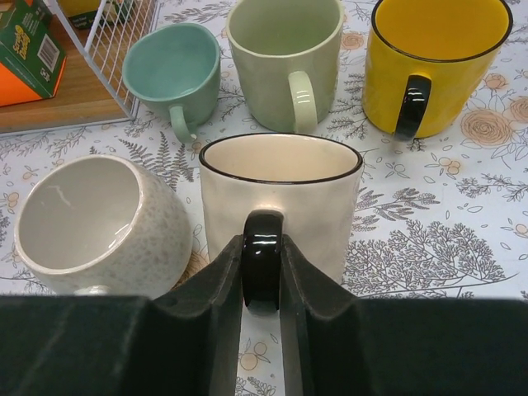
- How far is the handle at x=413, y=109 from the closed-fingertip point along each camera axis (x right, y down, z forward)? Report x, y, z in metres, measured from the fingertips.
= [0.095, -0.077, 0.053]
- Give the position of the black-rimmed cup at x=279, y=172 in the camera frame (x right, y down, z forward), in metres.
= [0.009, -0.017, 0.194]
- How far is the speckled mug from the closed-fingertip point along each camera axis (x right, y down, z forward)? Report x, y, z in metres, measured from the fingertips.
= [-0.127, 0.003, 0.108]
